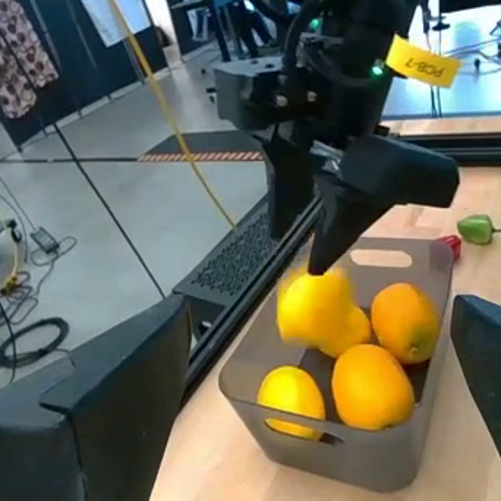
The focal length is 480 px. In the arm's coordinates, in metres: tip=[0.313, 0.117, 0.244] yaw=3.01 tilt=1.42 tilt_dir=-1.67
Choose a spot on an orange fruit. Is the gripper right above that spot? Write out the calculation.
Orange fruit: at (405, 317)
Where the gripper would land: below the image
Offset right in the image ≈ 0.046 m
Offset up in the image ≈ 0.214 m
Image right, in the arm's axes = (cos(yaw), sin(yaw)) = (cos(3.01), sin(3.01)) = (-0.991, 0.131)
Image up, in the arm's axes = (-sin(yaw), cos(yaw)) = (-0.131, -0.991)
Move = offset right × image right + offset up × image up = 0.046 × (-0.991, 0.131) + 0.214 × (-0.131, -0.991) = (-0.074, -0.206) m
Goal = tip + move = (0.313, 0.117) + (-0.074, -0.206) = (0.239, -0.089) m
Length of the move = √((-0.074)² + (-0.206)²) = 0.219 m
Lined up (within 0.02 m)? 0.219 ≥ 0.02, so no
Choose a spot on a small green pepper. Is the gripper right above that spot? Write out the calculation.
Small green pepper: at (476, 229)
Where the gripper would land: below the image
Offset right in the image ≈ 0.154 m
Offset up in the image ≈ 0.365 m
Image right, in the arm's axes = (cos(yaw), sin(yaw)) = (cos(3.01), sin(3.01)) = (-0.991, 0.131)
Image up, in the arm's axes = (-sin(yaw), cos(yaw)) = (-0.131, -0.991)
Move = offset right × image right + offset up × image up = 0.154 × (-0.991, 0.131) + 0.365 × (-0.131, -0.991) = (-0.200, -0.342) m
Goal = tip + move = (0.313, 0.117) + (-0.200, -0.342) = (0.113, -0.225) m
Length of the move = √((-0.200)² + (-0.342)²) = 0.396 m
Lined up (within 0.02 m)? 0.396 ≥ 0.02, so no
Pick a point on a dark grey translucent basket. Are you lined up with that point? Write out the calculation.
Dark grey translucent basket: at (369, 459)
Where the gripper would land: below the image
Offset right in the image ≈ -0.002 m
Offset up in the image ≈ 0.109 m
Image right, in the arm's axes = (cos(yaw), sin(yaw)) = (cos(3.01), sin(3.01)) = (-0.991, 0.131)
Image up, in the arm's axes = (-sin(yaw), cos(yaw)) = (-0.131, -0.991)
Move = offset right × image right + offset up × image up = -0.002 × (-0.991, 0.131) + 0.109 × (-0.131, -0.991) = (-0.012, -0.108) m
Goal = tip + move = (0.313, 0.117) + (-0.012, -0.108) = (0.301, 0.009) m
Length of the move = √((-0.012)² + (-0.108)²) = 0.109 m
Lined up (within 0.02 m)? 0.109 ≥ 0.02, so no
